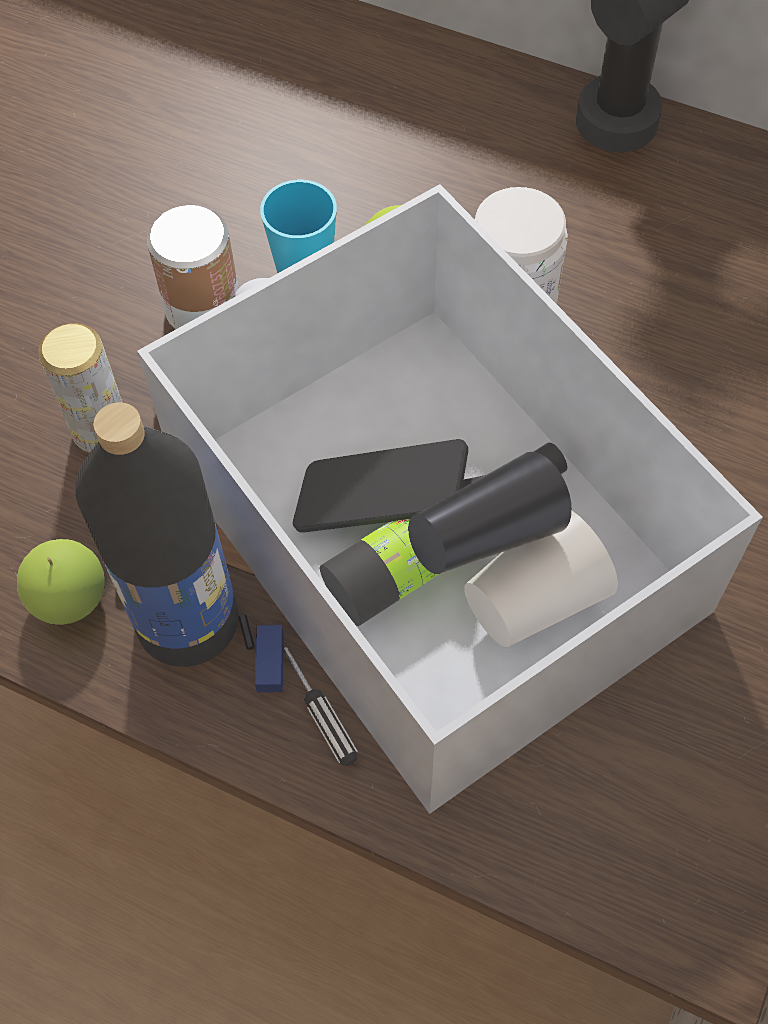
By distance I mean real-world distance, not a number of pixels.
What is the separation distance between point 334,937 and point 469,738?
3.105 ft

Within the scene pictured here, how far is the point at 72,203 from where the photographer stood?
1.333m

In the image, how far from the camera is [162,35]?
144.9cm

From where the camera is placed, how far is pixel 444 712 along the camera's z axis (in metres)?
1.062

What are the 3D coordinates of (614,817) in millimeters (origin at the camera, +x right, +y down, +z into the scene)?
(181, 241, 1022)

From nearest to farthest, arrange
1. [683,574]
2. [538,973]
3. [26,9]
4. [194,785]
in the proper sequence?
[683,574] < [26,9] < [538,973] < [194,785]

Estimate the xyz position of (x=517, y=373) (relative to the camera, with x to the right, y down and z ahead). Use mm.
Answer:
(120, -125, 1170)

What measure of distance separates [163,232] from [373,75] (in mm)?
381

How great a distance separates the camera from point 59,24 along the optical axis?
4.789 ft

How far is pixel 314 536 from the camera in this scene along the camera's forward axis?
3.743ft

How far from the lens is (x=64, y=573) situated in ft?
3.471

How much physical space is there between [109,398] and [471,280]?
1.096ft

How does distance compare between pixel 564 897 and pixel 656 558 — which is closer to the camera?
pixel 564 897

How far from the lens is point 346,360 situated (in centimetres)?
122.6

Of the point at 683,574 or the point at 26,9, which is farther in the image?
the point at 26,9

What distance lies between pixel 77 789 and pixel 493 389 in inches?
38.99

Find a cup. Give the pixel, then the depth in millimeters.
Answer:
(492, 515), 981 millimeters

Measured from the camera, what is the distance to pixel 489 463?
1.175 m
